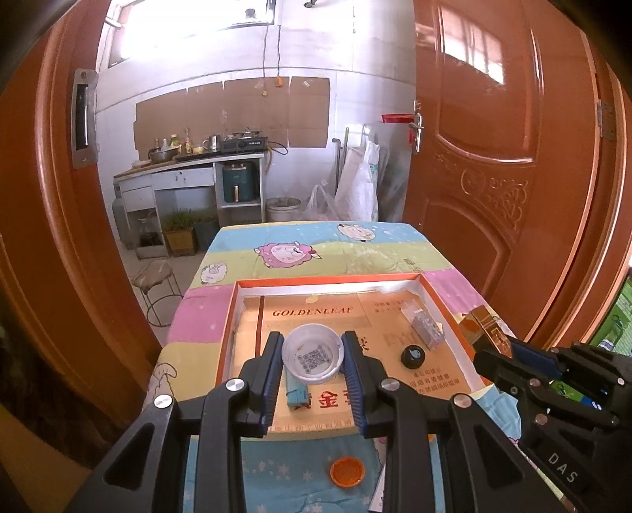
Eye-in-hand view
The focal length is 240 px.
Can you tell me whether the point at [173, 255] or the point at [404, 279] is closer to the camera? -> The closer one is the point at [404, 279].
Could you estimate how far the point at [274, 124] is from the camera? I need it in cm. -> Depth: 172 centimeters.
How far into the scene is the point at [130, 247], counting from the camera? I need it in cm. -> 177 centimeters.
